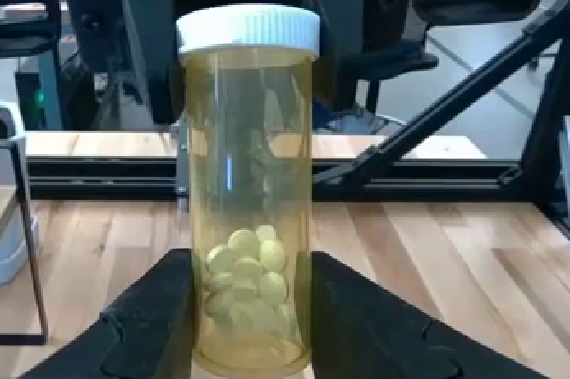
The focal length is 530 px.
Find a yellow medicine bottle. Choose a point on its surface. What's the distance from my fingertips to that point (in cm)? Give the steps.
Where the fingertips would meet: at (258, 277), depth ≈ 11.0 cm
Yellow medicine bottle: at (247, 41), depth ≈ 9.3 cm
Ahead = object depth − fingertip depth = 9.3 − 11.0 = -1.7 cm
Right of the fingertips ≈ -0.3 cm
Down from the fingertips ≈ -4.4 cm
Straight-line distance = √(ahead² + right² + down²) = √((-1.7)² + (-0.3)² + (-4.4)²) = 4.7 cm
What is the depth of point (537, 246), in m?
0.55
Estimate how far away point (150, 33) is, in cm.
12.2
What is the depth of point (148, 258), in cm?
52.7
